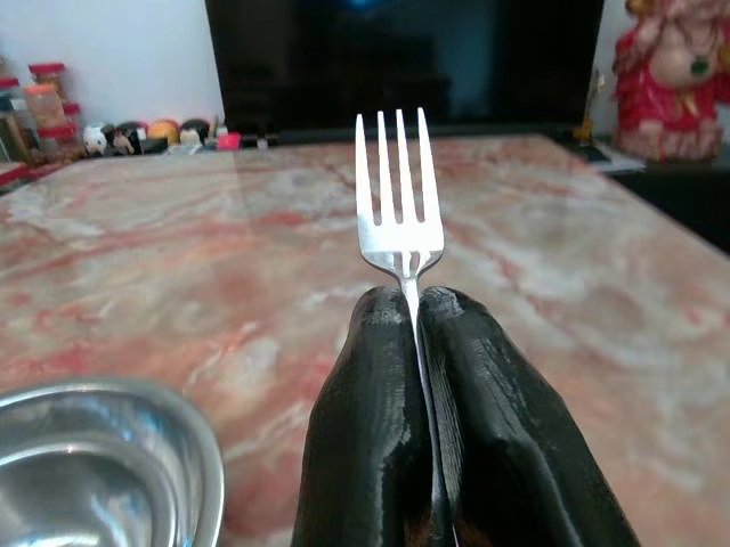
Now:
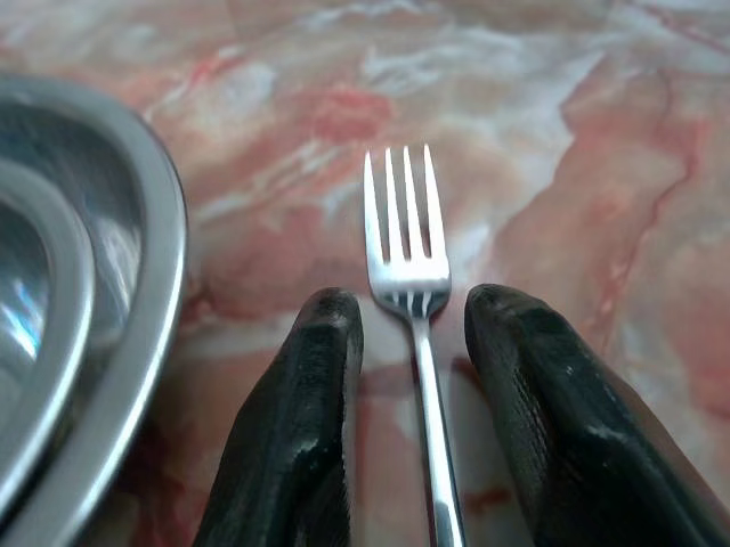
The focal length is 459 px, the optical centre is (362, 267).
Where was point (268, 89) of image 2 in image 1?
[274, 358]
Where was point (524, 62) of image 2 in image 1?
hidden
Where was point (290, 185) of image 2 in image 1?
[283, 435]
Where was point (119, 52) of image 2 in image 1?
[176, 325]
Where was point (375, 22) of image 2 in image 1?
[349, 304]
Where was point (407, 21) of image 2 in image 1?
hidden
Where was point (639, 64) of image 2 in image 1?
[516, 342]
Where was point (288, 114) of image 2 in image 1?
[285, 379]
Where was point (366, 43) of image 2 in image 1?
[341, 322]
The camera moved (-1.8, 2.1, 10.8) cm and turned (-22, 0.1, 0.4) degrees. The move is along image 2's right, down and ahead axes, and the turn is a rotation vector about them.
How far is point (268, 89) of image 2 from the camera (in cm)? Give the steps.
Match in image 1: (274, 358)
Lens distortion: small
With the camera's turn undone = (274, 358) rotated by (22, -0.1, -0.4) degrees = (273, 180)
Parallax in y = 180 - 89 = 91 px
Pixels from centre = 180 - 267 = -87 px
Depth = (focal length * move down - pixels from centre * move ahead) / parallax = (459 * 2.1 - (-87) * 10.8) / 91 = (963.9 - (-939.6)) / 91 = 1903.5 / 91 = 20.9 cm
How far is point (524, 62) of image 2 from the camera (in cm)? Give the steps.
Match in image 1: hidden, so can't triangulate
Depth ~ 20.8 cm
